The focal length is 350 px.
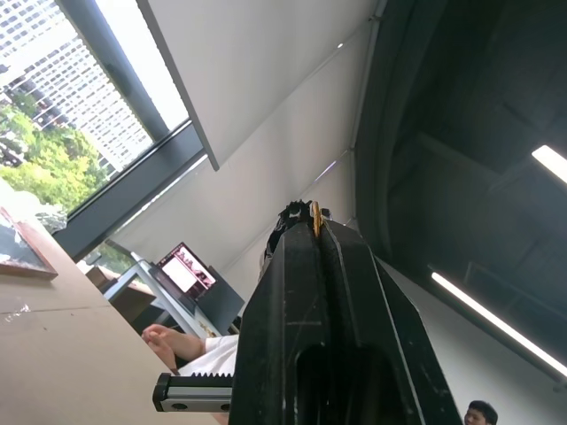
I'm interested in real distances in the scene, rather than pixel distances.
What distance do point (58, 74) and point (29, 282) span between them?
1246 mm

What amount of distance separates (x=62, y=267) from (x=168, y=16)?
80.2 centimetres

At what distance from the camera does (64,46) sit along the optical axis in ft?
4.43

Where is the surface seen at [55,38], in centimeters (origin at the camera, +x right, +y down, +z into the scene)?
(-88.7, -67.4, 132.0)

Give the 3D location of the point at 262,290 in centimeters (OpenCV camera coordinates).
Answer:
(-0.4, 1.6, 7.0)

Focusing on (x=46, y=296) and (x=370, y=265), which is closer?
(x=370, y=265)

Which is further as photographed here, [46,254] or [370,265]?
[46,254]

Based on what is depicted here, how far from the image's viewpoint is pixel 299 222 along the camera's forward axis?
106 millimetres

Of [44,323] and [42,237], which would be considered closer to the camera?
[44,323]

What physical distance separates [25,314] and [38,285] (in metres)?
0.10

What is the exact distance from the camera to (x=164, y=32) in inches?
41.62

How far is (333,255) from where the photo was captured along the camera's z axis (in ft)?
0.25

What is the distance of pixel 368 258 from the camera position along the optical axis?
2.82 inches

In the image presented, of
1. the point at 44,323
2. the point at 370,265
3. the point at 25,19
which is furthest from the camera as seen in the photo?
the point at 25,19

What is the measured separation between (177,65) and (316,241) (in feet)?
4.13

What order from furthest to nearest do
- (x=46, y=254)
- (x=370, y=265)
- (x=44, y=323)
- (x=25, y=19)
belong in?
1. (x=25, y=19)
2. (x=46, y=254)
3. (x=44, y=323)
4. (x=370, y=265)

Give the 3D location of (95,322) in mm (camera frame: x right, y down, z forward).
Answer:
(-317, 185, 573)

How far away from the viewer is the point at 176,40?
1.11 metres

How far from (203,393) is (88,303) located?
60.4 cm

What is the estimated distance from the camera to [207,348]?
1122mm

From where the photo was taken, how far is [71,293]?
584mm

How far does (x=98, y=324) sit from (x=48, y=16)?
1.27 metres

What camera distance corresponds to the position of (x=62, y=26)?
4.308 feet
